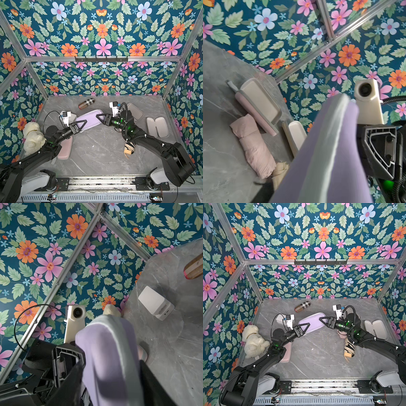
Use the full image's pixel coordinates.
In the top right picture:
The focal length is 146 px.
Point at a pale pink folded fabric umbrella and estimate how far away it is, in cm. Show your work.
Pixel: (256, 145)
Endpoints: (239, 118), (268, 176)
Size in the image = sqrt((268 - 239)**2 + (176 - 118)**2) = 65 px
Physical size ~ 16.0 cm
Distance from the camera = focal length * physical size / size in the image = 146 * 16.0 / 65 = 35.9 cm
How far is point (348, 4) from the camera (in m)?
0.67
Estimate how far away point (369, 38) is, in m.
0.80
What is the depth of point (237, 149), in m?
0.38
